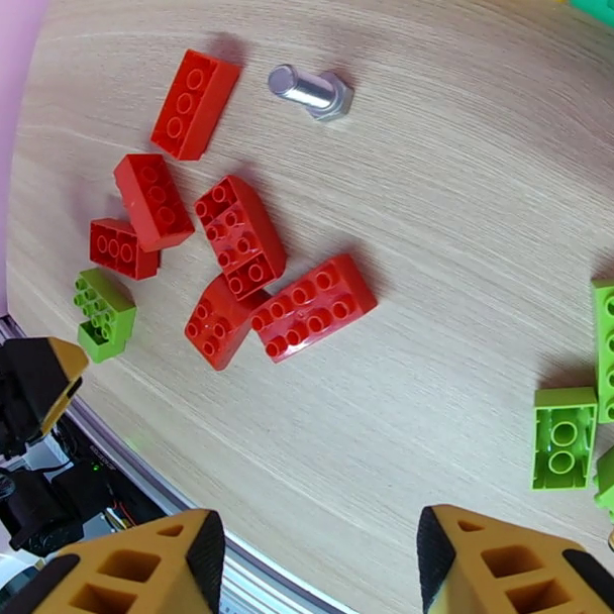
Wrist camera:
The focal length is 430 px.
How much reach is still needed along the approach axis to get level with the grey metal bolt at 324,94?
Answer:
The gripper's remaining advance to be level with the grey metal bolt at 324,94 is 14.8 cm.
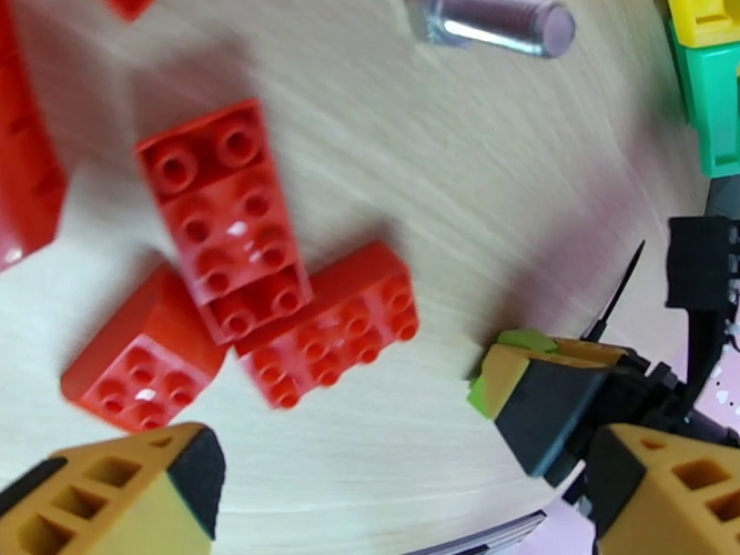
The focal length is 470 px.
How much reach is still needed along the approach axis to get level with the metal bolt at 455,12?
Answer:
The gripper's remaining advance to be level with the metal bolt at 455,12 is 7.6 cm.
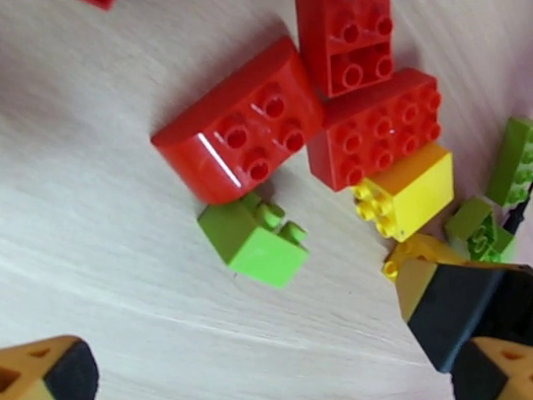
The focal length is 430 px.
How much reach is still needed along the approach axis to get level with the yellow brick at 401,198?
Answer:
The gripper's remaining advance to be level with the yellow brick at 401,198 is 9.4 cm.
